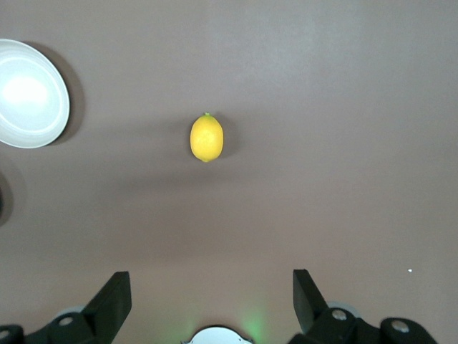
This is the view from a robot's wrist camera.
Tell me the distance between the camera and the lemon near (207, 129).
Around 49.6 centimetres.

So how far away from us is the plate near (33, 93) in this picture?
The plate near (33, 93) sits about 53.2 centimetres away.

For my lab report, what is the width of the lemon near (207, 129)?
roughly 5.9 centimetres

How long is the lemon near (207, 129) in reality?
9.0 centimetres, roughly.

